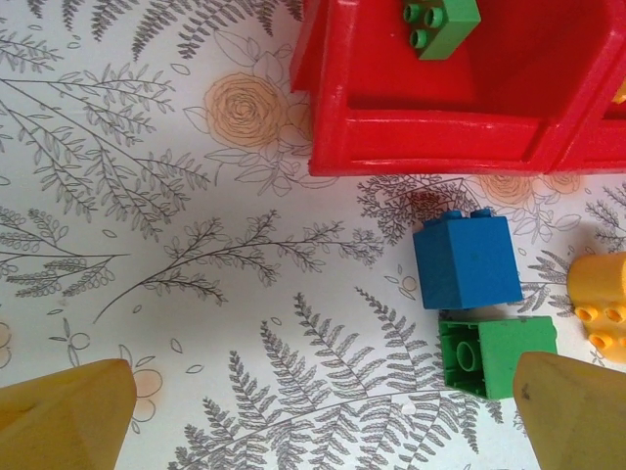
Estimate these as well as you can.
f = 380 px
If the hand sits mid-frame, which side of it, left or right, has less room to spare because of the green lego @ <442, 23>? Right
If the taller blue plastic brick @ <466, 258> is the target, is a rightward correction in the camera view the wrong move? No
